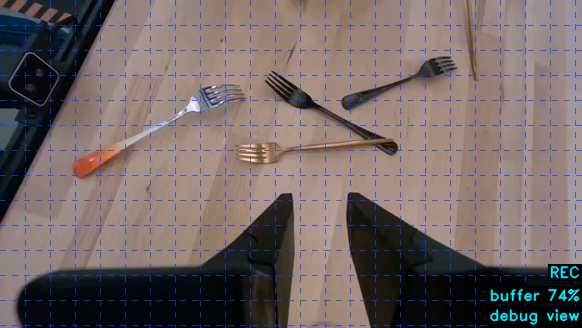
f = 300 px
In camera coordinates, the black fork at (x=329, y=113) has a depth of 35.8 cm.
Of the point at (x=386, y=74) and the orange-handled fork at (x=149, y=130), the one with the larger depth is the point at (x=386, y=74).
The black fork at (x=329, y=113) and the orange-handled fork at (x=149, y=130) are 20.6 cm apart.
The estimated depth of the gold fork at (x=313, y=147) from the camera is 34.4 cm.
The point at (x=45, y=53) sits 30.4 cm from the camera.
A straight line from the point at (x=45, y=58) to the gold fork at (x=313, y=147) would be 30.0 cm long.
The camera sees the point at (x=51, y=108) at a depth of 32.1 cm.
